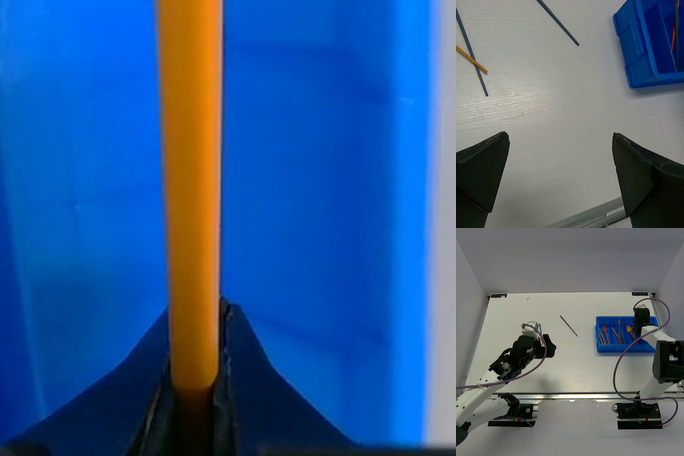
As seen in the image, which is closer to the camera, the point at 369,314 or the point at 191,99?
the point at 191,99

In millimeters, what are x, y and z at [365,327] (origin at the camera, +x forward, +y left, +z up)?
(182, -35, -25)

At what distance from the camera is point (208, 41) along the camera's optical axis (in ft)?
0.237

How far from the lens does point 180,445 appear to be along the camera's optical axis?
0.102 metres

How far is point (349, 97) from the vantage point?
0.172 m

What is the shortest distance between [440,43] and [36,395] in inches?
8.54

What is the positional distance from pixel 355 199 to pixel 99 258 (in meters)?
0.078

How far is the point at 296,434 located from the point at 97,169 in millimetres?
138

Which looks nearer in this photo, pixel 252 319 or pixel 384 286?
pixel 384 286

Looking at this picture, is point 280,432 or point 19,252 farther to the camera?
point 19,252

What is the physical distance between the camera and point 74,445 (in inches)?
3.00

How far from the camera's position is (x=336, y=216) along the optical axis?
18.4 cm

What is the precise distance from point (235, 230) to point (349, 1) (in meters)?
0.080

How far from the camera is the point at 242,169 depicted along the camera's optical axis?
0.212 meters

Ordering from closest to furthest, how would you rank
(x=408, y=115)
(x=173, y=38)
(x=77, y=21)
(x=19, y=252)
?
(x=173, y=38)
(x=19, y=252)
(x=408, y=115)
(x=77, y=21)

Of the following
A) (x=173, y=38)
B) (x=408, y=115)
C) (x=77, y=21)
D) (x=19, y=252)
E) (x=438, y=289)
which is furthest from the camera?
(x=438, y=289)

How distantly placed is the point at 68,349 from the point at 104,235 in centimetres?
3.5

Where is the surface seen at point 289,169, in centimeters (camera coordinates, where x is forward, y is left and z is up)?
(19.5, -1.7, 1.6)

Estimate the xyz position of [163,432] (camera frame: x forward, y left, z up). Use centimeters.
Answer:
(8.9, 0.8, -2.5)

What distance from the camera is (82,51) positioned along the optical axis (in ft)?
0.642

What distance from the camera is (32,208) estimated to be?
19.6cm

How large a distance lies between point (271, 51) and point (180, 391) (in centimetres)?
11.7

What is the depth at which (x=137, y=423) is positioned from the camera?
0.277 feet
